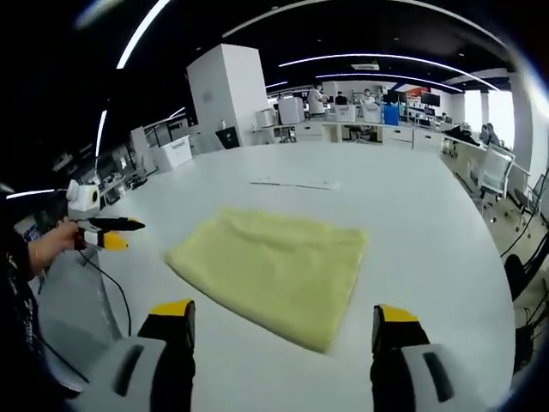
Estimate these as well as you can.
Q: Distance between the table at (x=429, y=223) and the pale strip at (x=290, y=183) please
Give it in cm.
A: 40.3 centimetres
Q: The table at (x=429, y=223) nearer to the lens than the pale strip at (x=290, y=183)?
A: yep
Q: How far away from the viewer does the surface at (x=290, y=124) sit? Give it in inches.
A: 87.4 inches
